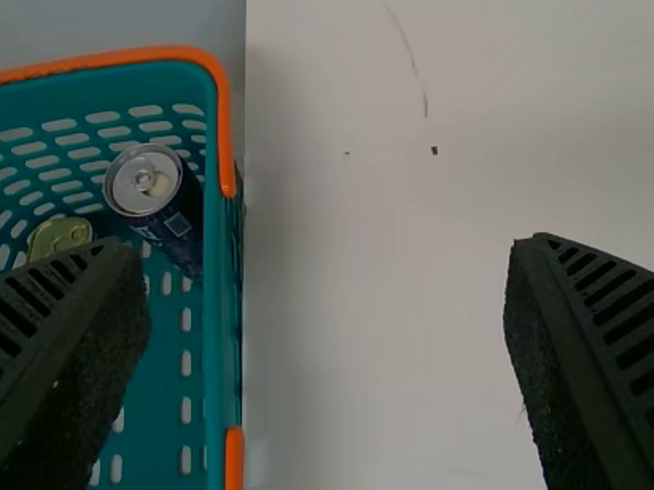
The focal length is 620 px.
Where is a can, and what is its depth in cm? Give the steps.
Pixel: (150, 190)
Opposite edges: (141, 236), (195, 178)
Apparent size = √((195 - 141)² + (236 - 178)²) = 79 px
Physical size ≈ 5.5 cm
Distance from the camera = focal length × physical size / apparent size = 620 × 5.5 / 79 = 43.2 cm
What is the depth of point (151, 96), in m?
0.436
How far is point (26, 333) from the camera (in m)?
0.092
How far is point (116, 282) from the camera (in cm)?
10.6
